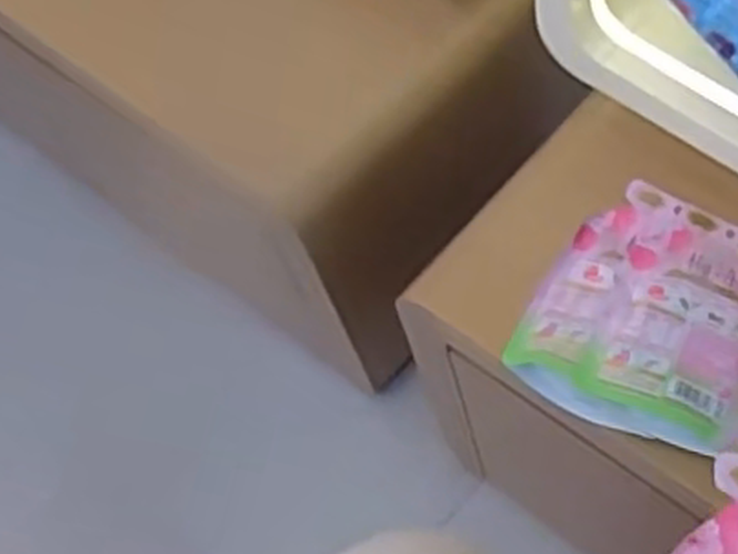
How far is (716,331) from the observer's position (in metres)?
0.719

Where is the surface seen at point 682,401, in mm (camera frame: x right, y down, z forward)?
(209, 83, 682)

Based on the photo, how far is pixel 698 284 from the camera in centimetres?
73.9

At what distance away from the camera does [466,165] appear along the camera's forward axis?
1089 mm

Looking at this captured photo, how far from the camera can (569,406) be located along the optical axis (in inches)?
28.26

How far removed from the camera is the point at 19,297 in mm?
1776

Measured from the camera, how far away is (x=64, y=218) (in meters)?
1.807

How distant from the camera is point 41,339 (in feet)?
5.810

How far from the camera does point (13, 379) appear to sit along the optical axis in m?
1.766

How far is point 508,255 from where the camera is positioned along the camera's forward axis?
2.811 ft
